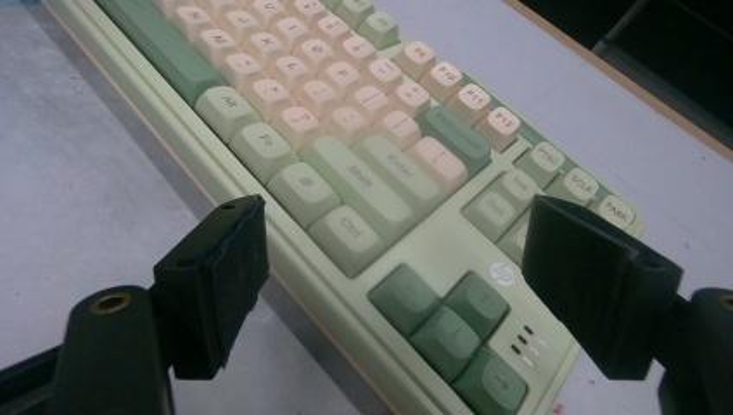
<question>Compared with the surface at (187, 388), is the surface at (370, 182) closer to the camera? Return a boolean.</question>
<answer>false</answer>
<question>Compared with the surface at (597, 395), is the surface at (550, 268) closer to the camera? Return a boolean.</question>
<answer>true</answer>
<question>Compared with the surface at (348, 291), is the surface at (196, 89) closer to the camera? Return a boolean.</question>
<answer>false</answer>
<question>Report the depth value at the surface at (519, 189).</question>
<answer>The surface at (519, 189) appears at a camera distance of 16.1 centimeters.</answer>
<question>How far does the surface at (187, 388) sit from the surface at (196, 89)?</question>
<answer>The real-world distance between the surface at (196, 89) and the surface at (187, 388) is approximately 10.8 centimeters.</answer>
